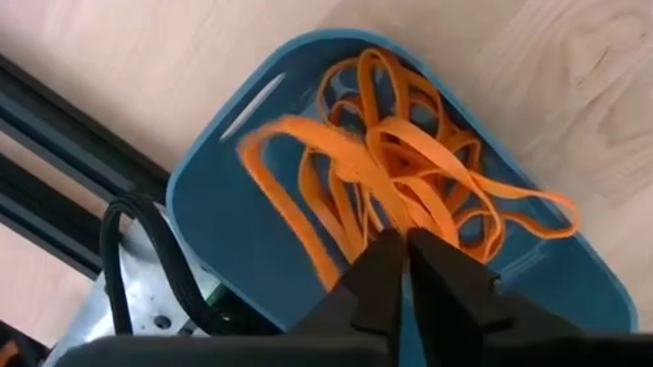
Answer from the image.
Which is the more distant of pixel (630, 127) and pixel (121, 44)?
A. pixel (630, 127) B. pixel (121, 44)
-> B. pixel (121, 44)
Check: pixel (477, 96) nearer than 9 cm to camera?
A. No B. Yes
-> A. No
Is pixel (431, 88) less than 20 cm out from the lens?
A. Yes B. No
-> A. Yes
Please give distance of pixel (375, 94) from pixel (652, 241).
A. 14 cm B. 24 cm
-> A. 14 cm
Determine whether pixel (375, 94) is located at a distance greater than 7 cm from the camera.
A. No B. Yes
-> B. Yes
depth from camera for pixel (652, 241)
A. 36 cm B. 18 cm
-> B. 18 cm
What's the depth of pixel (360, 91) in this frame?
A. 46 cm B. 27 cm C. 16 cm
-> C. 16 cm
